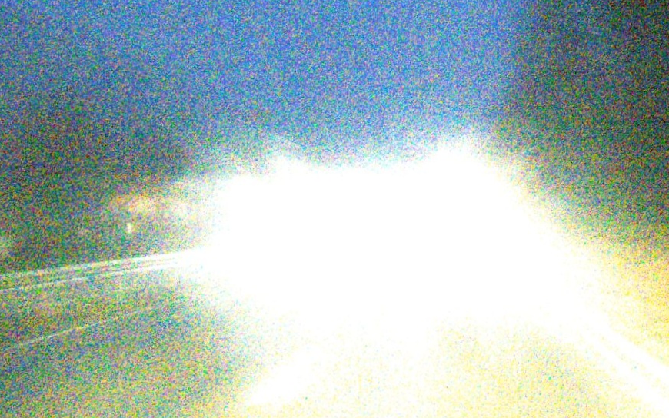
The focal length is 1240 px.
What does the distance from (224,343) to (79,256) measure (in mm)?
42632

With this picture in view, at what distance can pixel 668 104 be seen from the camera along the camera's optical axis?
122 feet

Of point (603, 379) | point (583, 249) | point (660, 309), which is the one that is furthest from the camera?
point (583, 249)

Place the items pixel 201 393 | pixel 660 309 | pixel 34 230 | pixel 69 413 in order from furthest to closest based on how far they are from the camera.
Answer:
pixel 34 230, pixel 660 309, pixel 201 393, pixel 69 413

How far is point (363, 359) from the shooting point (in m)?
13.8

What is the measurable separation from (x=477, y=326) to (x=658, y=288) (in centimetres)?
734

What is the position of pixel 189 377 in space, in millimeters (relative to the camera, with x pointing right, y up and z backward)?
(-1383, -1555, -12279)

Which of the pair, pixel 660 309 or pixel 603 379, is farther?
pixel 660 309

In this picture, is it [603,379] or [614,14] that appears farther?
[614,14]

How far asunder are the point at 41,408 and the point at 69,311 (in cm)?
942

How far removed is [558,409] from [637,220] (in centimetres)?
3879

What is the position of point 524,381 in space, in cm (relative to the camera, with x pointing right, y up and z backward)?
(185, -161, -1202)

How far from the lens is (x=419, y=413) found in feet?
33.0

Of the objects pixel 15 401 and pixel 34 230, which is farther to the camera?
pixel 34 230

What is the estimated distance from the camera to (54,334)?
16845mm

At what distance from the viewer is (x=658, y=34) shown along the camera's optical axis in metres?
37.8

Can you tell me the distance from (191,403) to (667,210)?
95.9 feet

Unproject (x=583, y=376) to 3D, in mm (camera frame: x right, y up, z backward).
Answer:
(2531, -1628, -12463)

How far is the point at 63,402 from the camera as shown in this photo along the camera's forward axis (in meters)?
10.7

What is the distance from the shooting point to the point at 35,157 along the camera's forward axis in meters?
57.2

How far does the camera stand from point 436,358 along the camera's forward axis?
13829 mm

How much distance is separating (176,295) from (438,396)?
1454 centimetres

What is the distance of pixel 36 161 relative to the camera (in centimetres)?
5683
